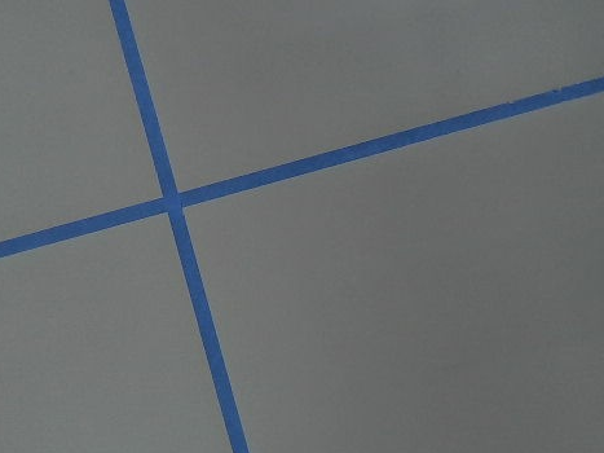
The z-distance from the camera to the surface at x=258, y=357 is 389 mm.
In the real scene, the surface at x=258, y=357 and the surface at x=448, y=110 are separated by 206 mm, point to point.
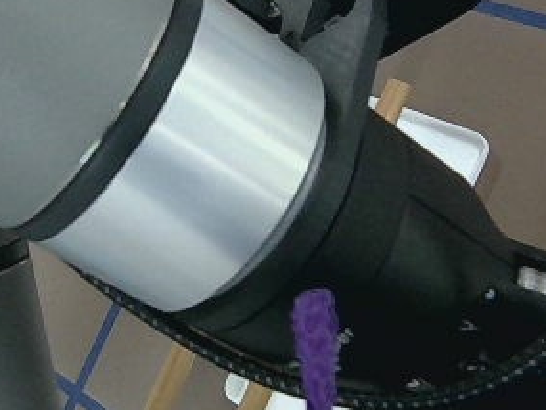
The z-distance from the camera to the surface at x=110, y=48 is 185 mm.
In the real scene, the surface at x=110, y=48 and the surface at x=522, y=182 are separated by 444 mm, point to point.
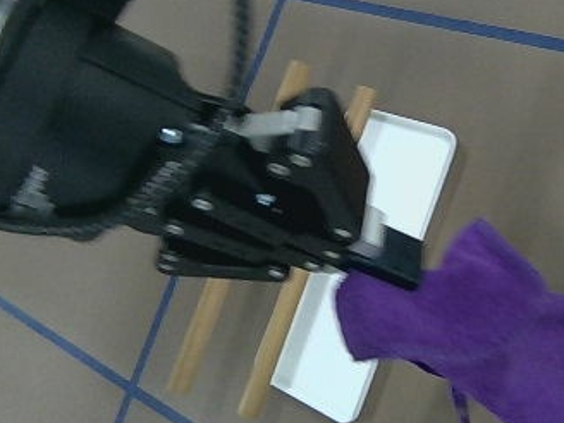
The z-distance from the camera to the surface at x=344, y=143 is 276 mm.
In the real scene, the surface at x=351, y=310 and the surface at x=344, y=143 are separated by 90 mm, point to point.
